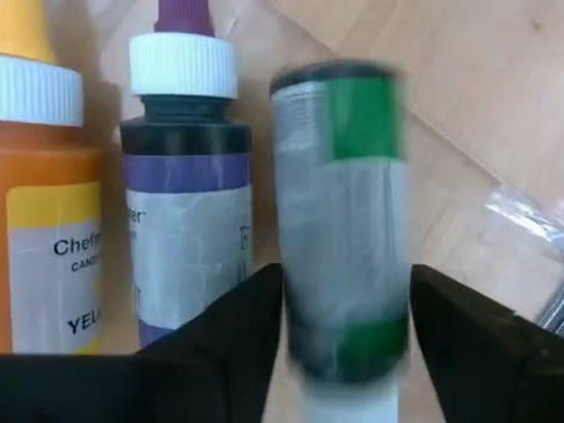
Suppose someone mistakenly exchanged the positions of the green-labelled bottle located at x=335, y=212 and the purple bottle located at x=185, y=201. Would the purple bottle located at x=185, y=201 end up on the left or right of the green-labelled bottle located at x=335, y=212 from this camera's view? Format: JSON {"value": "right"}
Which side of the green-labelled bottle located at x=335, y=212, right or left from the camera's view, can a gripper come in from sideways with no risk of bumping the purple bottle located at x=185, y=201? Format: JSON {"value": "right"}
